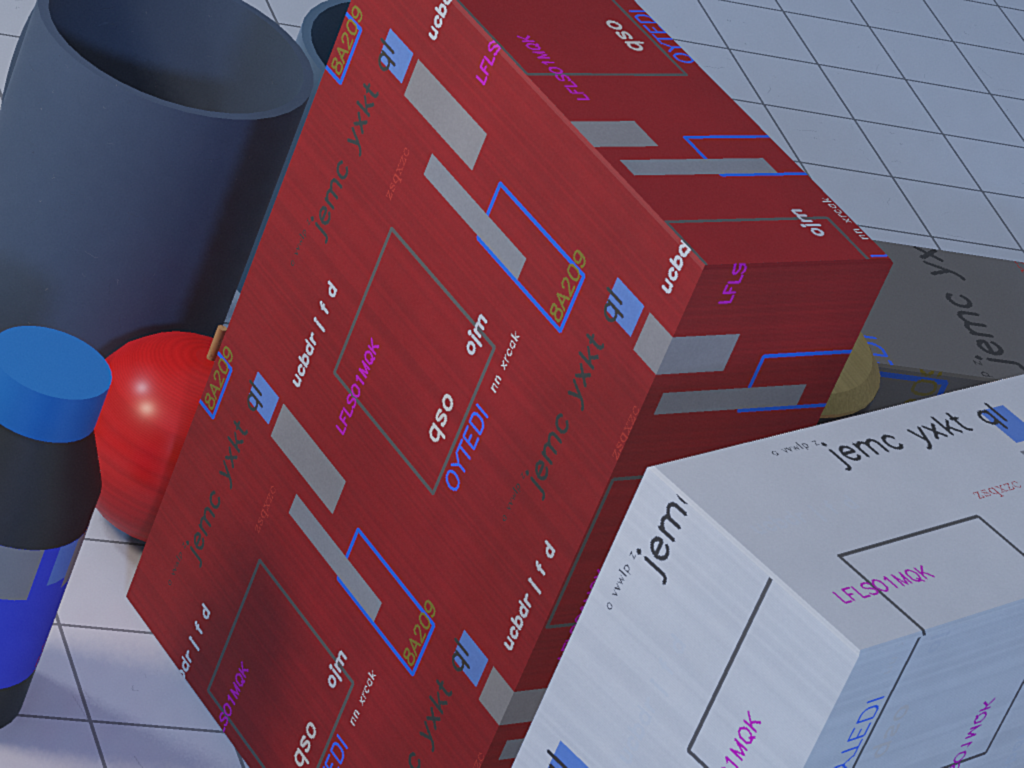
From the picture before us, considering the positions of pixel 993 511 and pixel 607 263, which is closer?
pixel 993 511

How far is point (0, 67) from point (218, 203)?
0.22 metres

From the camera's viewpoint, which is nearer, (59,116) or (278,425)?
(278,425)

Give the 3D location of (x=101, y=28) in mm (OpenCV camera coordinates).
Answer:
(-117, -101, 1127)

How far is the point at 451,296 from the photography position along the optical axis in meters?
0.95

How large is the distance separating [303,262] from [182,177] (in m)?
0.09

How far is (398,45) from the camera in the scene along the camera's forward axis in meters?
0.96

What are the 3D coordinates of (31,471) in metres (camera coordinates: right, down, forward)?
(-0.116, 0.021, 0.956)

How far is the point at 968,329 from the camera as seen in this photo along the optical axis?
3.978 feet

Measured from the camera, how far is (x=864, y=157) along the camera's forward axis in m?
1.46

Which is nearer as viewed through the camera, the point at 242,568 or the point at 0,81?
the point at 242,568

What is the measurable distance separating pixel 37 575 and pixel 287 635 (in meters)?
0.07

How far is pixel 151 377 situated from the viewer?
1.06 m

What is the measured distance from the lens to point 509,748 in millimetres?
947

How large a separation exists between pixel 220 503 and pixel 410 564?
83 mm

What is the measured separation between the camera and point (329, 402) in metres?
0.99

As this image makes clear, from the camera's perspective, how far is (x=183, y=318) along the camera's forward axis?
1104 millimetres
